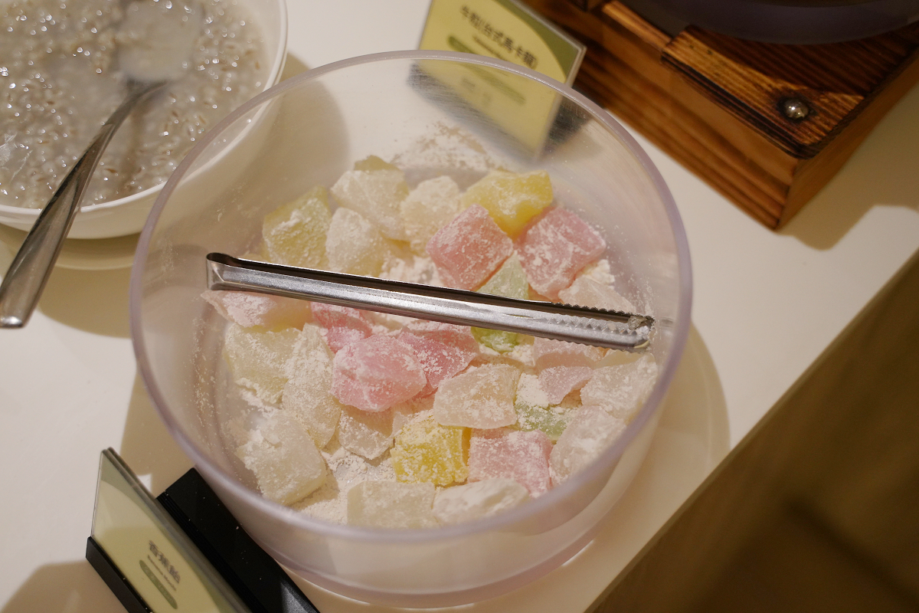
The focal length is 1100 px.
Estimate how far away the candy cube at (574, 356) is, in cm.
44.1
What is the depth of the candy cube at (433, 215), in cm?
47.8
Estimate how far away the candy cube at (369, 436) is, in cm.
43.7
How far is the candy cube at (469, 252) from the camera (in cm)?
46.5
